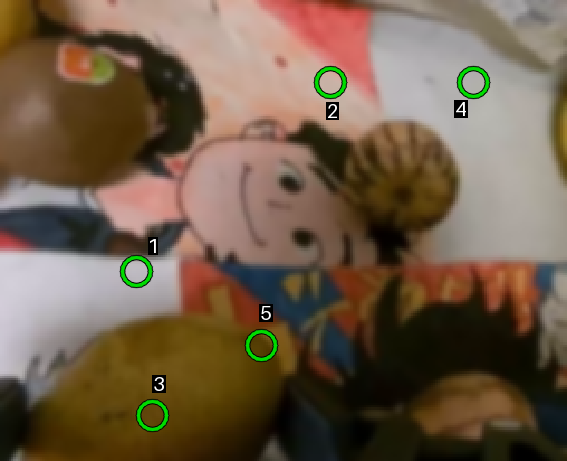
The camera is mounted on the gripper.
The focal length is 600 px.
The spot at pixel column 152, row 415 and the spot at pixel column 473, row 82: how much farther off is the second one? 26.5cm
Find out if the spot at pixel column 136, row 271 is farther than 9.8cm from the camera Yep
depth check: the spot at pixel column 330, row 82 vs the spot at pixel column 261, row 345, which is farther The spot at pixel column 330, row 82
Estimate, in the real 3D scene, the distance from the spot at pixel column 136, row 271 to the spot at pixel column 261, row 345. 9.0cm
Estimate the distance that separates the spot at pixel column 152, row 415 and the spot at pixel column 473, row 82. 34.0cm
